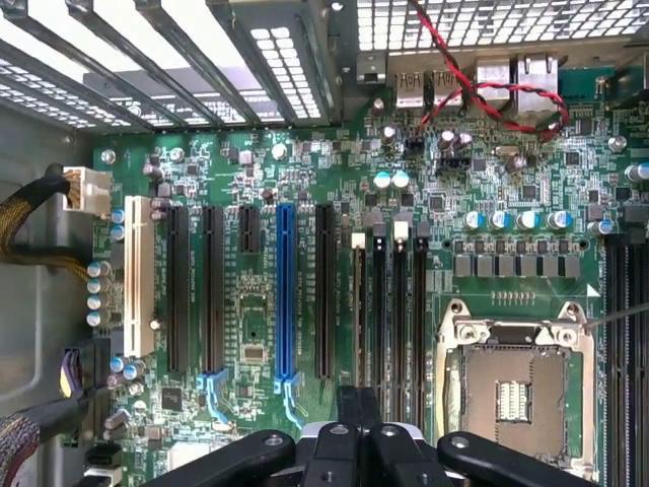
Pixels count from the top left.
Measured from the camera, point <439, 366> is 20.5 centimetres away.
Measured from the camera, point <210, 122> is 21.2 centimetres away.
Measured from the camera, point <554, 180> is 20.0 centimetres away.
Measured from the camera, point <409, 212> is 20.2 centimetres away.
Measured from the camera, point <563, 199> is 19.9 centimetres away.
